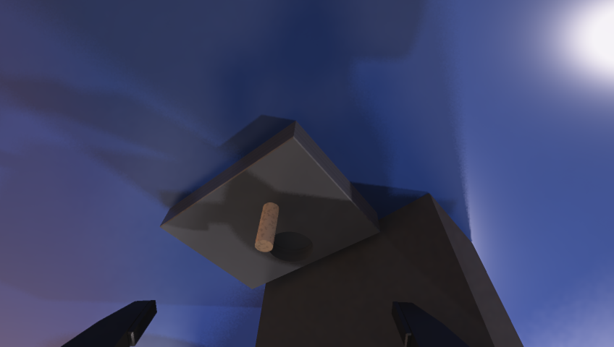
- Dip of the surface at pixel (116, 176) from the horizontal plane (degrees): 0
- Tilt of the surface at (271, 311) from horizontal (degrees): 90
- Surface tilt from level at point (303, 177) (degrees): 0
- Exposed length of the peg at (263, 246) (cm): 2.5
